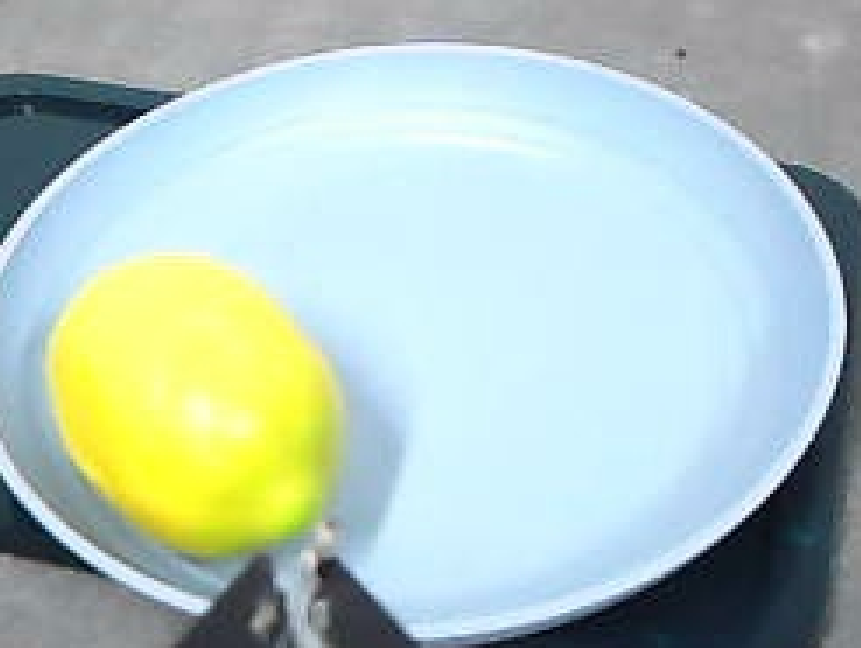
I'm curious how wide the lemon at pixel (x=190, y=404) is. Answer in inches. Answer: I'd say 2.7 in.
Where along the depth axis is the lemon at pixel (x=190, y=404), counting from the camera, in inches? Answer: 12.1 in or so.
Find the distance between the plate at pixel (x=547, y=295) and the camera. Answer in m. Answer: I'd estimate 0.387 m.
